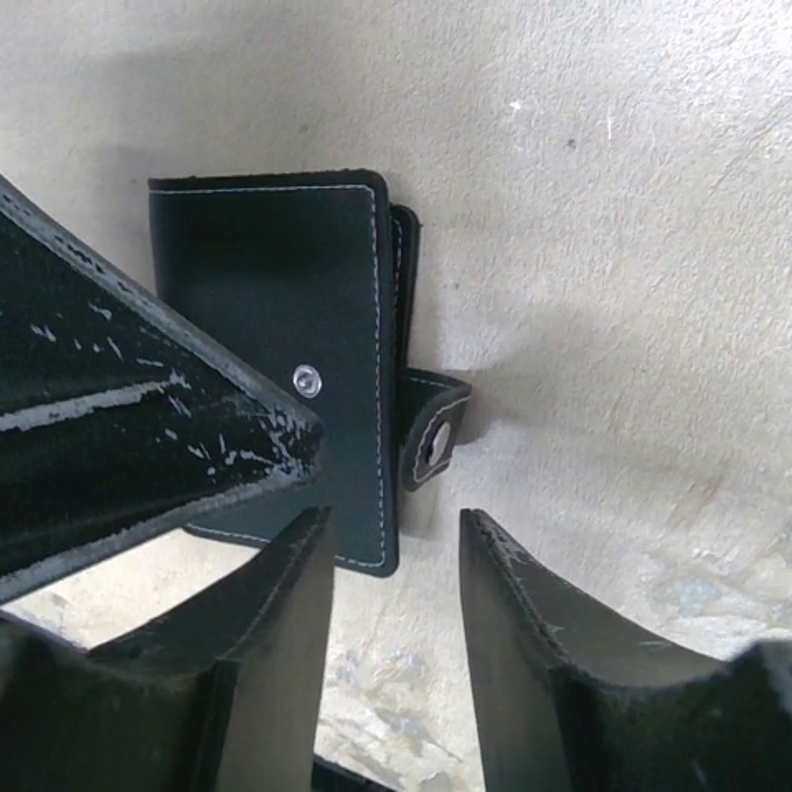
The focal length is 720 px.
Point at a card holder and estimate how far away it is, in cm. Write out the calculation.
Pixel: (284, 251)
Opposite edges: (292, 175), (344, 566)
Apparent size = √((344 − 292)² + (566 − 175)²) = 394 px
True size ≈ 10.3 cm
Depth = focal length × true size ÷ apparent size = 720 × 10.3 ÷ 394 = 18.8 cm
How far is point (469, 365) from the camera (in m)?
0.182
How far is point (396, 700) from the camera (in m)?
0.226
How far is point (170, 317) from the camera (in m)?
0.113
